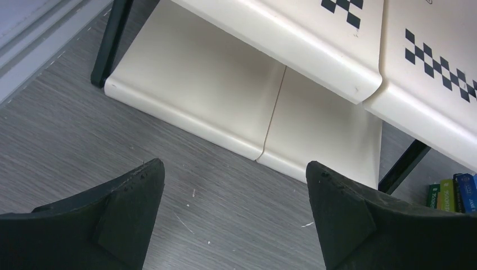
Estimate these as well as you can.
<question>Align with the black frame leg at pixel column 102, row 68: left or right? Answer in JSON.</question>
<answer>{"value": "left"}</answer>
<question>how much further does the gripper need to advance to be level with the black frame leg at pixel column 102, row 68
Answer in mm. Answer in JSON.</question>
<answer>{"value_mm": 181}</answer>
